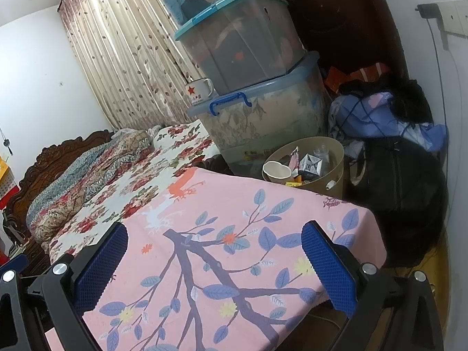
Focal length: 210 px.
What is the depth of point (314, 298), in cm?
19.5
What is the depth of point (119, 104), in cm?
217.8
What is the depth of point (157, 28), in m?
1.350
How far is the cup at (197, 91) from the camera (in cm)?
77.5
